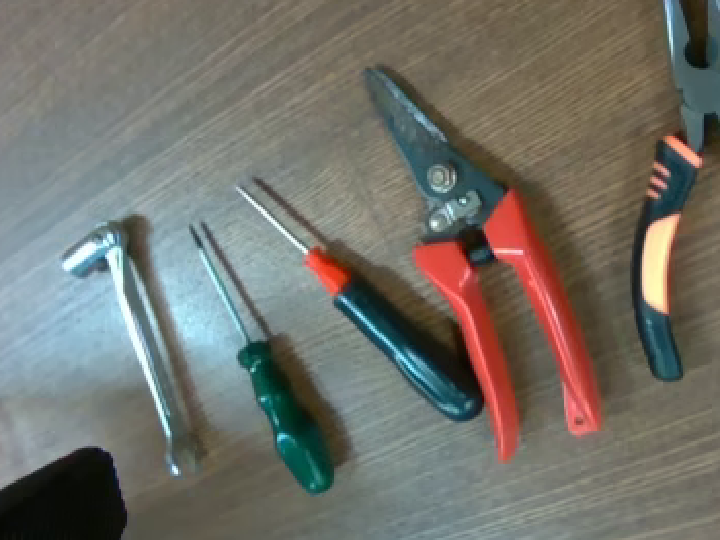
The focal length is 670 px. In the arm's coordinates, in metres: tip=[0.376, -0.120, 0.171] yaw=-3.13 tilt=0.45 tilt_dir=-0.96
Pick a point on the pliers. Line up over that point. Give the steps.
Pliers: pixel (478, 230)
Spot straight below the gripper: (560, 305)
Offset right in the picture ≈ -0.034 m
Offset up in the picture ≈ 0.028 m
Picture right, in the arm's axes = (cos(yaw), sin(yaw)) = (cos(-3.13), sin(-3.13)) = (-1.000, -0.012)
Picture up, in the arm's axes = (-sin(yaw), cos(yaw)) = (0.012, -1.000)
Move = offset right × picture right + offset up × picture up = -0.034 × (-1.000, -0.012) + 0.028 × (0.012, -1.000) = (0.034, -0.028) m
Target = tip + move = (0.376, -0.120) + (0.034, -0.028) = (0.410, -0.148) m
Length of the move = √(0.034² + (-0.028)²) = 0.044 m
Lined up before the move (within 0.02 m)? 0.044 ≥ 0.02, so no
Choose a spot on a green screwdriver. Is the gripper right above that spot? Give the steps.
Green screwdriver: pixel (300, 446)
Spot straight below the gripper: (560, 305)
Offset right in the picture ≈ -0.113 m
Offset up in the picture ≈ -0.068 m
Picture right, in the arm's axes = (cos(yaw), sin(yaw)) = (cos(-3.13), sin(-3.13)) = (-1.000, -0.012)
Picture up, in the arm's axes = (-sin(yaw), cos(yaw)) = (0.012, -1.000)
Move = offset right × picture right + offset up × picture up = -0.113 × (-1.000, -0.012) + (-0.068) × (0.012, -1.000) = (0.112, 0.069) m
Target = tip + move = (0.376, -0.120) + (0.112, 0.069) = (0.488, -0.051) m
Length of the move = √(0.112² + 0.069²) = 0.132 m
Lined up (within 0.02 m)? 0.132 ≥ 0.02, so no
